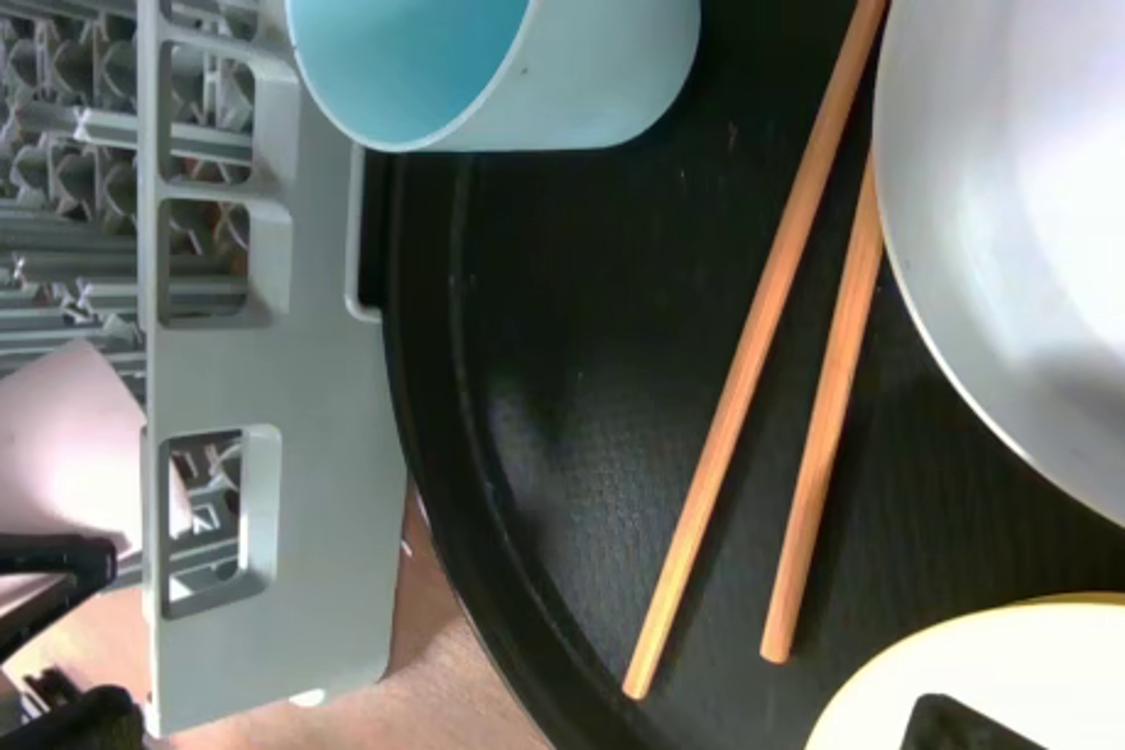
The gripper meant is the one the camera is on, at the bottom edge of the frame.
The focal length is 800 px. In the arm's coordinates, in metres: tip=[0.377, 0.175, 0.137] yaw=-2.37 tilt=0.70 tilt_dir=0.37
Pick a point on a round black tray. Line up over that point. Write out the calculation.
Round black tray: pixel (569, 261)
Going straight down, the gripper lands at: (857, 501)
Offset right in the picture ≈ -0.091 m
Offset up in the picture ≈ 0.063 m
Picture right, in the arm's axes = (cos(yaw), sin(yaw)) = (cos(-2.37), sin(-2.37)) = (-0.717, -0.697)
Picture up, in the arm's axes = (-sin(yaw), cos(yaw)) = (0.697, -0.717)
Move = offset right · picture right + offset up · picture up = -0.091 · (-0.717, -0.697) + 0.063 · (0.697, -0.717) = (0.109, 0.018) m
Goal = tip + move = (0.377, 0.175) + (0.109, 0.018) = (0.486, 0.193) m
Distance to move = √(0.109² + 0.018²) = 0.110 m
Lined up already (within 0.02 m)? 0.110 ≥ 0.02, so no
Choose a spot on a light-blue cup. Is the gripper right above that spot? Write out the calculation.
Light-blue cup: pixel (439, 74)
Going straight down, the gripper lands at: (857, 501)
Offset right in the picture ≈ -0.088 m
Offset up in the picture ≈ 0.106 m
Picture right, in the arm's axes = (cos(yaw), sin(yaw)) = (cos(-2.37), sin(-2.37)) = (-0.717, -0.697)
Picture up, in the arm's axes = (-sin(yaw), cos(yaw)) = (0.697, -0.717)
Move = offset right · picture right + offset up · picture up = -0.088 · (-0.717, -0.697) + 0.106 · (0.697, -0.717) = (0.137, -0.015) m
Goal = tip + move = (0.377, 0.175) + (0.137, -0.015) = (0.514, 0.160) m
Distance to move = √(0.137² + (-0.015)²) = 0.138 m
Lined up (within 0.02 m)? 0.138 ≥ 0.02, so no
